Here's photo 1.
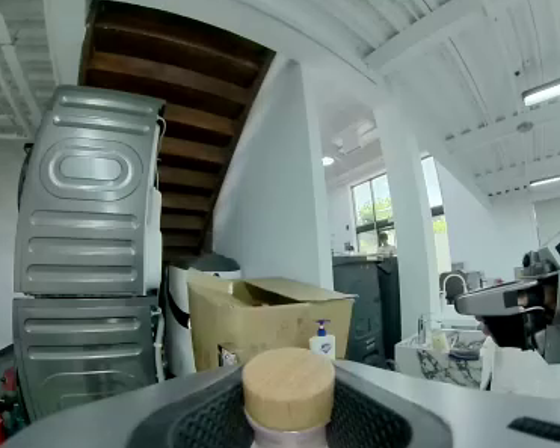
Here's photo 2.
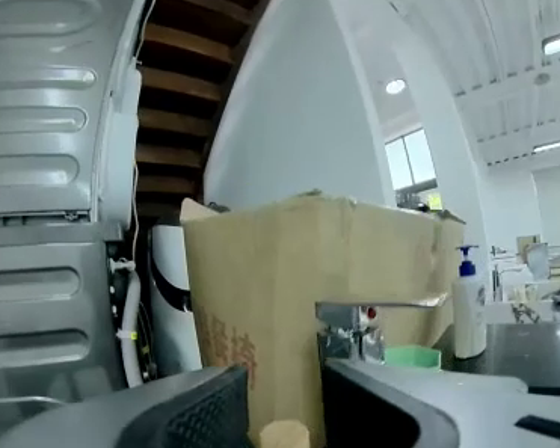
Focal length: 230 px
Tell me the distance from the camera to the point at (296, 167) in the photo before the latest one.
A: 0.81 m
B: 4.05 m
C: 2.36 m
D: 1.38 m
D: 1.38 m
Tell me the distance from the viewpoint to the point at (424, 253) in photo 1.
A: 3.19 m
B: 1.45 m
B: 1.45 m
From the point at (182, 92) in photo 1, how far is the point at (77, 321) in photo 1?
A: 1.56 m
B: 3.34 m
A: 1.56 m
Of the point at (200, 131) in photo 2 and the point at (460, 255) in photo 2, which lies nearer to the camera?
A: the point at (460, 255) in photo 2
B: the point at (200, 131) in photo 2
A: the point at (460, 255) in photo 2
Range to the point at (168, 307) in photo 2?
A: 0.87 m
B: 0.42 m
A: 0.87 m
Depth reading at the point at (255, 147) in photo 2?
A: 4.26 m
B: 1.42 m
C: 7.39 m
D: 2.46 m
B: 1.42 m
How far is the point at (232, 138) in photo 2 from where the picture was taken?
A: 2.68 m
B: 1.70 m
B: 1.70 m
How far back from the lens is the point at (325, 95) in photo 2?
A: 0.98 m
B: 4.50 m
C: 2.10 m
A: 0.98 m
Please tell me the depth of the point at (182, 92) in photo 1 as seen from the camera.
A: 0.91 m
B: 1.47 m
B: 1.47 m
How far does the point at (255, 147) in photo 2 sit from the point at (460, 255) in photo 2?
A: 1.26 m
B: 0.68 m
A: 1.26 m
